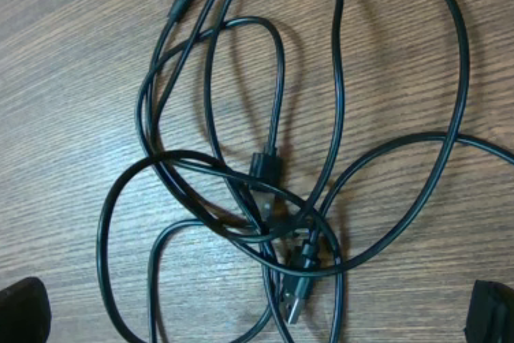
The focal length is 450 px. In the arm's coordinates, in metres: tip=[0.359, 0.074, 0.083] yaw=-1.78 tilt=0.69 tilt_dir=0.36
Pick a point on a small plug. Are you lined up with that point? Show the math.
Small plug: at (298, 286)
Where the gripper would land if lowered vertically: (356, 257)
Offset right in the picture ≈ -0.025 m
Offset up in the picture ≈ -0.012 m
Picture right, in the arm's axes = (cos(yaw), sin(yaw)) = (cos(-1.78), sin(-1.78)) = (-0.208, -0.978)
Picture up, in the arm's axes = (-sin(yaw), cos(yaw)) = (0.978, -0.208)
Move = offset right × picture right + offset up × picture up = -0.025 × (-0.208, -0.978) + (-0.012) × (0.978, -0.208) = (-0.007, 0.027) m
Target = tip + move = (0.359, 0.074) + (-0.007, 0.027) = (0.352, 0.101) m
Distance to move = √((-0.007)² + 0.027²) = 0.028 m
Lined up (within 0.02 m)? 0.028 ≥ 0.02, so no
